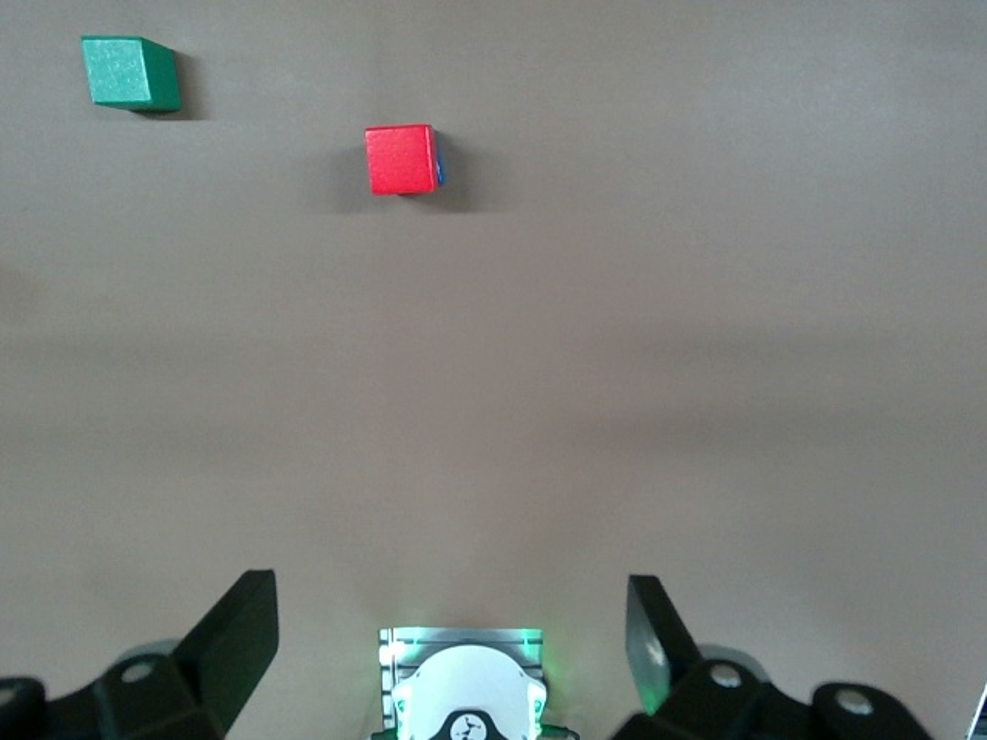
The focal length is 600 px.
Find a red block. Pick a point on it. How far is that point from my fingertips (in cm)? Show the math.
Where the fingertips would meet: pixel (458, 589), depth ~ 16.4 cm
Red block: pixel (403, 153), depth ~ 45.9 cm
Forward = object depth - fingertip depth = 45.9 - 16.4 = 29.5 cm
Right of the fingertips ~ -6.2 cm
Down from the fingertips ~ -22.9 cm
Total distance = sqrt(forward**2 + right**2 + down**2) = sqrt(29.5**2 + (-6.2)**2 + (-22.9)**2) = 37.9 cm
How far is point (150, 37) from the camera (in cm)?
51.4
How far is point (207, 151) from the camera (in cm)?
54.3
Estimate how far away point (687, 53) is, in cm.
52.8
